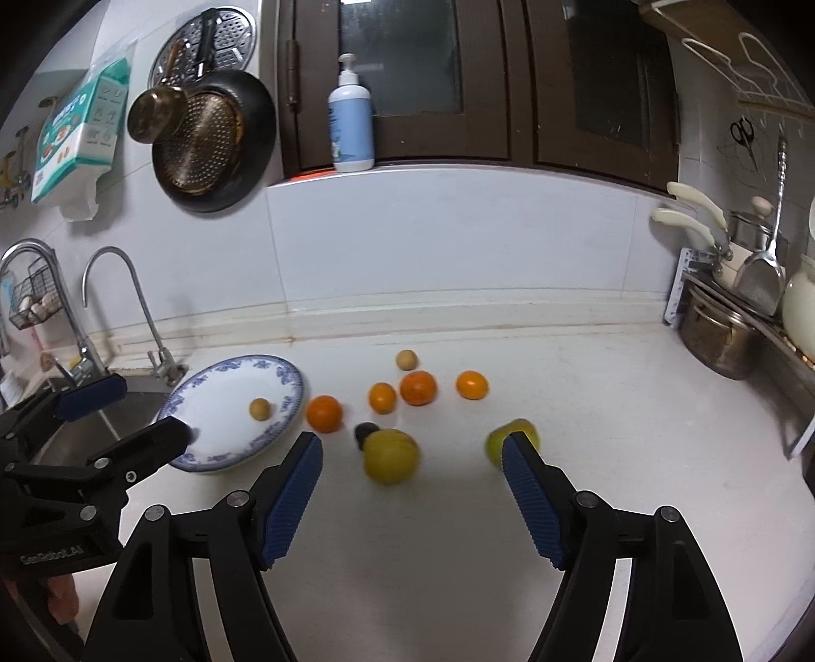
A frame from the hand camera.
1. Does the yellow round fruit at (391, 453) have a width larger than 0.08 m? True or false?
False.
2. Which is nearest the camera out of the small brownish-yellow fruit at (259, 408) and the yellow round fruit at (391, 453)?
The yellow round fruit is nearer.
